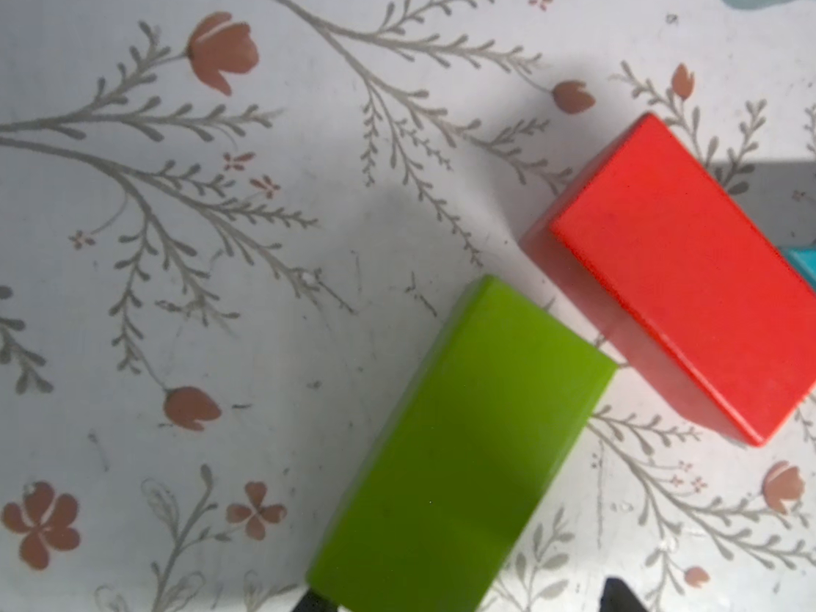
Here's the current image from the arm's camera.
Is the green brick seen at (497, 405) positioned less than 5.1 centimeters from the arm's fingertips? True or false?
True.

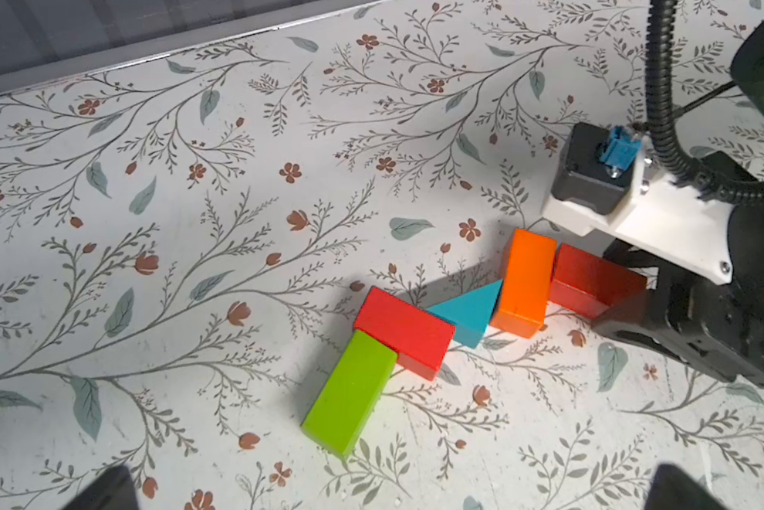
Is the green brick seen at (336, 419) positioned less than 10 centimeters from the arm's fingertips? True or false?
False.

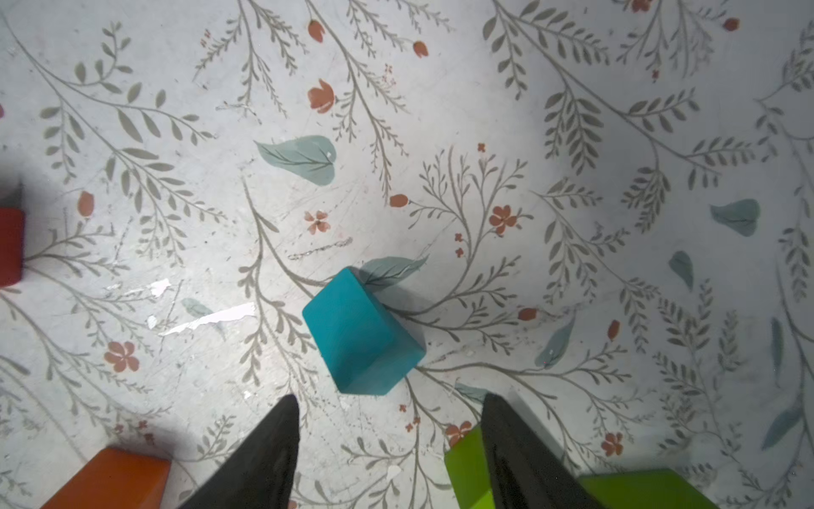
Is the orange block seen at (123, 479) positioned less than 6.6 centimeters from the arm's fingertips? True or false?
False.

